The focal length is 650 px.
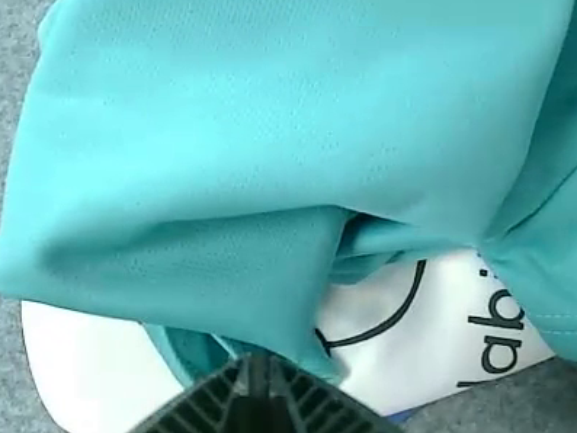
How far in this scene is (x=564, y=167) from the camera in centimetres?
19.7

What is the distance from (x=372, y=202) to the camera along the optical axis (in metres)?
0.154

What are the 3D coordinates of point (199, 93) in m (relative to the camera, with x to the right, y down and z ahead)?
(-0.021, -0.029, 0.160)

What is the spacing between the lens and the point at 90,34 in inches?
6.72

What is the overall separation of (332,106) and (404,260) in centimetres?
7.2

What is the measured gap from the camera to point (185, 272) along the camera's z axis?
0.515 ft

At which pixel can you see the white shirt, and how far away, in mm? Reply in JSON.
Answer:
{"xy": [114, 372], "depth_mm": 249}

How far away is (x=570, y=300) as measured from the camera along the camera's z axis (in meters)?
0.203

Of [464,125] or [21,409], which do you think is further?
[21,409]

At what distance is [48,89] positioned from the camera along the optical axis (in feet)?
0.555

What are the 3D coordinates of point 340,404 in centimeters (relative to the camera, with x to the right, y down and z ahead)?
(0.9, 3.3, 11.2)

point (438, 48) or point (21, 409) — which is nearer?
point (438, 48)

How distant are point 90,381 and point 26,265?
12.1cm

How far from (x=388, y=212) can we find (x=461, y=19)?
0.048 meters

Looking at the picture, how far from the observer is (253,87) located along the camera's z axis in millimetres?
158

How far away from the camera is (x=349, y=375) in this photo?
0.699 ft

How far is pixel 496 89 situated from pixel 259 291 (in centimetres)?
7.5

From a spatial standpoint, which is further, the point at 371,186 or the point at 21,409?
the point at 21,409
